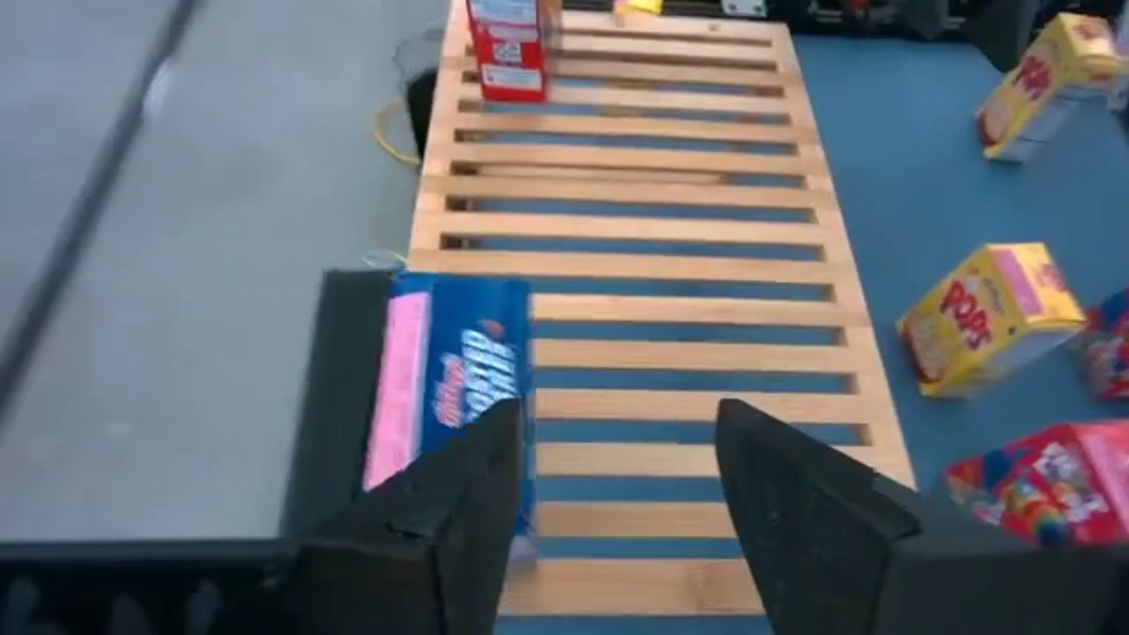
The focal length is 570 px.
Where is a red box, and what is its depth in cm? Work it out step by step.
Pixel: (519, 53)
Edges: (475, 51), (549, 51)
Size in the image = 549 - 475 = 74 px
Real size ≈ 4.4 cm
Distance from the camera = focal length × real size / size in the image = 570 × 4.4 / 74 = 33.9 cm
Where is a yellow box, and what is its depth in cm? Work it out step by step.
Pixel: (997, 314)
Edges: (912, 357), (1059, 273)
Size in the image = √((1059 - 912)² + (357 - 273)²) = 169 px
Real size ≈ 12.1 cm
Distance from the camera = focal length × real size / size in the image = 570 × 12.1 / 169 = 40.8 cm
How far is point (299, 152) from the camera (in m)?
1.67
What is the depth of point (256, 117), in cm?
172.5
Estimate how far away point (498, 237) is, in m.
0.33
